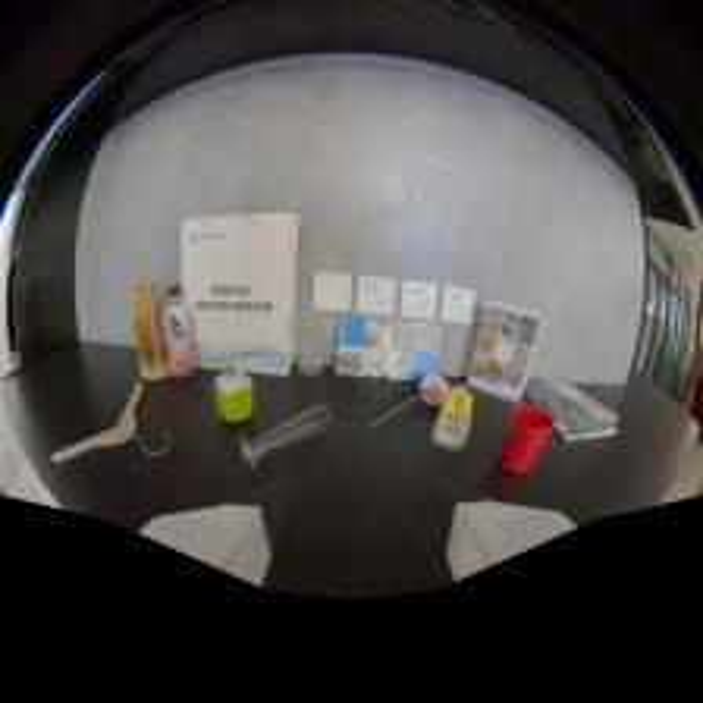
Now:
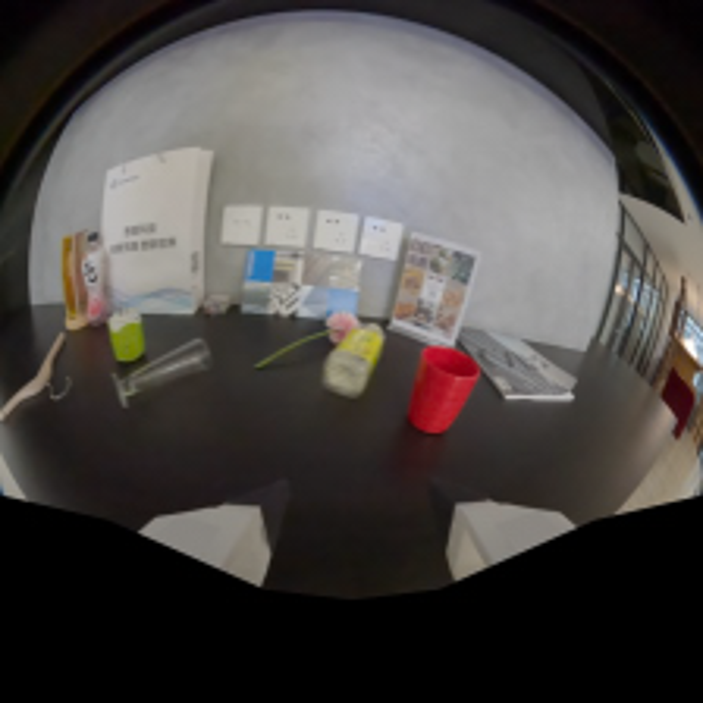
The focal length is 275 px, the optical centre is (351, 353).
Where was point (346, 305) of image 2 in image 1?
[431, 368]
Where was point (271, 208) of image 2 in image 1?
[360, 277]
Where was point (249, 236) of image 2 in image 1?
[340, 304]
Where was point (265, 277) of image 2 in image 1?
[356, 342]
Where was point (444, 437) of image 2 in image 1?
[526, 477]
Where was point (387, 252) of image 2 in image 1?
[463, 318]
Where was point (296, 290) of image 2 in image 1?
[386, 354]
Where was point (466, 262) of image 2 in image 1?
[530, 324]
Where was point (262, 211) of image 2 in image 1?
[351, 280]
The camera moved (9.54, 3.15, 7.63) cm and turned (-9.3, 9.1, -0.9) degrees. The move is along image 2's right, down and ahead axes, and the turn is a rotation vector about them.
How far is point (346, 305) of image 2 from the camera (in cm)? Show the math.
Match in image 1: (431, 368)
Lens distortion: small
Without the rotation = (431, 368) rotated by (9.3, -9.1, 0.9) degrees = (386, 324)
Shift in x = 386 - 346 = 40 px
Pixels from centre = 386 - 351 = 35 px
Depth = (focal length * move right - pixels from centre * move ahead) / shift = (275 * 9.54 - 35 * 7.63) / 40 = (2623.5 - 267.05) / 40 = 2356.45 / 40 = 58.9 cm
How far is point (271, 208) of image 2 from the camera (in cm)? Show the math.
Match in image 1: (360, 277)
Lens distortion: too large to triangulate
Estimated depth ≈ 49.3 cm
